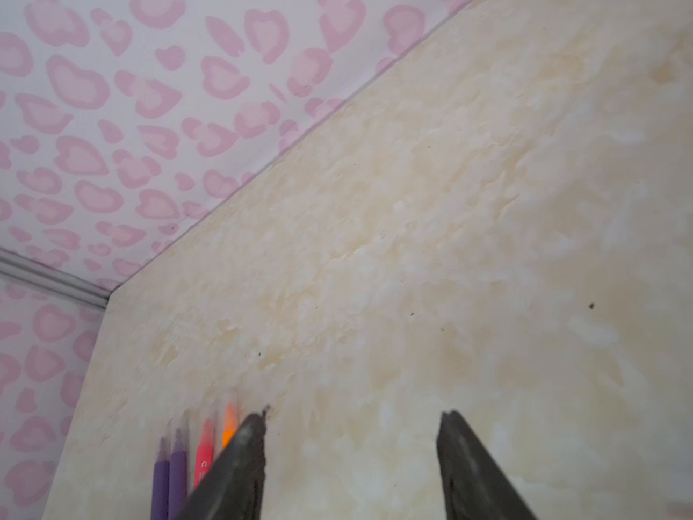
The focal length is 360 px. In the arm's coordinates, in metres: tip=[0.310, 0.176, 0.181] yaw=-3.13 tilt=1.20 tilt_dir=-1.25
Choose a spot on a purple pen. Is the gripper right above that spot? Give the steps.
Purple pen: pixel (178, 458)
Going straight down, the gripper lands at: (534, 472)
Gap right in the image ≈ -0.349 m
Gap up in the image ≈ 0.026 m
Image right, in the arm's axes = (cos(yaw), sin(yaw)) = (cos(-3.13), sin(-3.13)) = (-1.000, -0.012)
Image up, in the arm's axes = (-sin(yaw), cos(yaw)) = (0.012, -1.000)
Move = gap right * image right + gap up * image up = -0.349 * (-1.000, -0.012) + 0.026 * (0.012, -1.000) = (0.349, -0.022) m
Target = tip + move = (0.310, 0.176) + (0.349, -0.022) = (0.659, 0.154) m
Distance to move = sqrt(0.349^2 + (-0.022)^2) = 0.350 m
Lined up (within 0.02 m)? 0.350 >= 0.02, so no
